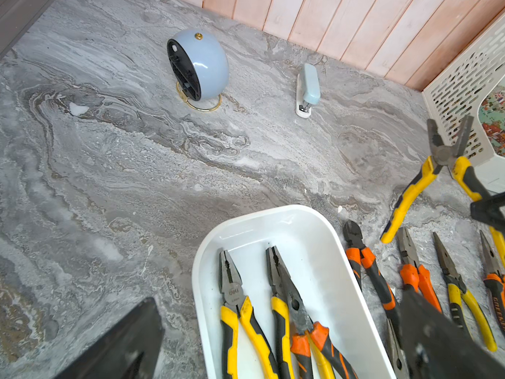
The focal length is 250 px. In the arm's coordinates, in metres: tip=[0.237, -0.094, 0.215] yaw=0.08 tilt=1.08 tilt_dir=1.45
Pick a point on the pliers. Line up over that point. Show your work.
Pliers: pixel (236, 309)
Where the gripper would land: (212, 324)
Gap right in the image: about 0.020 m
Gap up in the image: about 0.011 m
Image right, in the arm's axes = (cos(yaw), sin(yaw)) = (cos(0.08), sin(0.08)) = (0.997, 0.080)
Image up, in the arm's axes = (-sin(yaw), cos(yaw)) = (-0.080, 0.997)
Move = gap right * image right + gap up * image up = 0.020 * (0.997, 0.080) + 0.011 * (-0.080, 0.997) = (0.019, 0.013) m
New position = tip + move = (0.237, -0.094) + (0.019, 0.013) = (0.256, -0.081) m
Length of the move = sqrt(0.019^2 + 0.013^2) = 0.023 m
Lined up before moving (within 0.02 m)? 0.023 >= 0.02, so no
